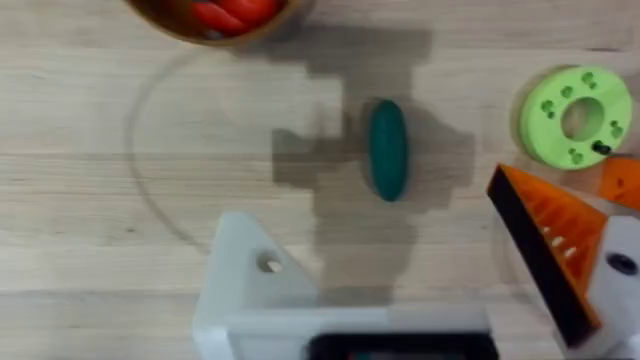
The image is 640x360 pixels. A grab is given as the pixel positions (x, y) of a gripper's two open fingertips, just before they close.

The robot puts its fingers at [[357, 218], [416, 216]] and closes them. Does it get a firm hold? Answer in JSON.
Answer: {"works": false, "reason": "misses"}

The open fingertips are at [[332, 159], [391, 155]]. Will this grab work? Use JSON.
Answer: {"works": false, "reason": "finger_hits_object"}

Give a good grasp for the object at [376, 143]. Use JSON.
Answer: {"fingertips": [[354, 154], [413, 150]]}

